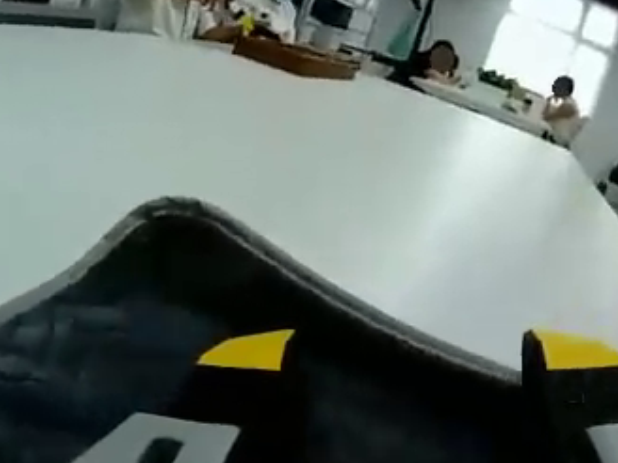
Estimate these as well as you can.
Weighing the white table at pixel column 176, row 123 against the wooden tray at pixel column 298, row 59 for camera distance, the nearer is the white table.
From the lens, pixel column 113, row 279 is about 156 mm away.
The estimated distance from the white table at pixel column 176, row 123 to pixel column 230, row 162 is 94 mm.
